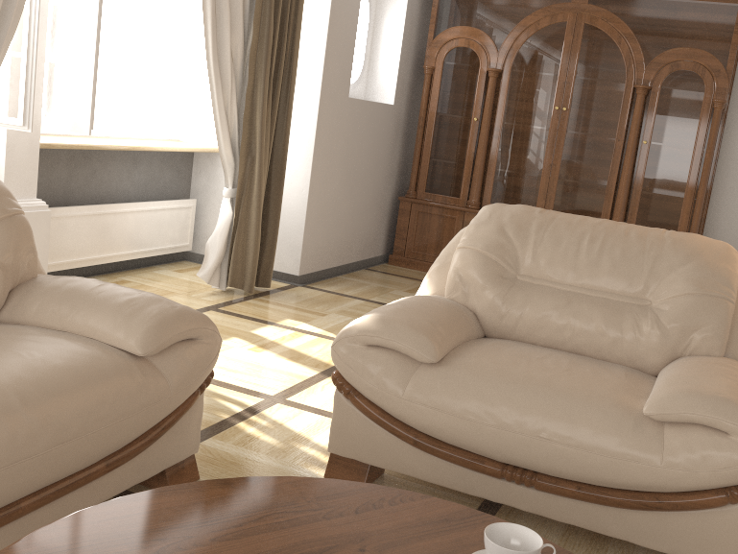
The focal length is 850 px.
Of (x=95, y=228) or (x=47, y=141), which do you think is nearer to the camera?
(x=47, y=141)

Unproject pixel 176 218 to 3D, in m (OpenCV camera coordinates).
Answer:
(-1.25, -0.38, 5.58)

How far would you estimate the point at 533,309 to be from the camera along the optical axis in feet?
9.53

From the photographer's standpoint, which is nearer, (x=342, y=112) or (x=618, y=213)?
(x=342, y=112)

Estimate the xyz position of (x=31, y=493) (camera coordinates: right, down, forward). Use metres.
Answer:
(-0.76, 0.49, 1.95)

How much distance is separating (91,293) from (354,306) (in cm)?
284

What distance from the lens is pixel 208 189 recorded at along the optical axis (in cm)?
578

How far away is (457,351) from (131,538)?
4.56ft

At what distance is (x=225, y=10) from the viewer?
4546mm

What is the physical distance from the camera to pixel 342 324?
15.5ft

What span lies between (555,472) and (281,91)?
3382mm

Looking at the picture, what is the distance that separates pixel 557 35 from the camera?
6.12 meters

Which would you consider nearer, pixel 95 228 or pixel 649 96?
pixel 95 228

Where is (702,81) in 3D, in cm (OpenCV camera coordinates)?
(229, -134, 576)

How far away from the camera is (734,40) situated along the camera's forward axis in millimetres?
5654

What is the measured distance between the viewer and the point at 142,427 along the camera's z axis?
7.37 feet

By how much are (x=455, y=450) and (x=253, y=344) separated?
70.1 inches

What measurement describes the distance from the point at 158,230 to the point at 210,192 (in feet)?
1.69

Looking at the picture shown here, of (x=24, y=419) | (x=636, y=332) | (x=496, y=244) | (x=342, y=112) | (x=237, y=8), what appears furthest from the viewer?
(x=342, y=112)

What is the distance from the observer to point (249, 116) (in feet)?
16.0

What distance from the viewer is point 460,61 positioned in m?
6.44

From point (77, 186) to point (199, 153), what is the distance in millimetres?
1096

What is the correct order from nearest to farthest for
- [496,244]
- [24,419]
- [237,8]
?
[24,419] → [496,244] → [237,8]
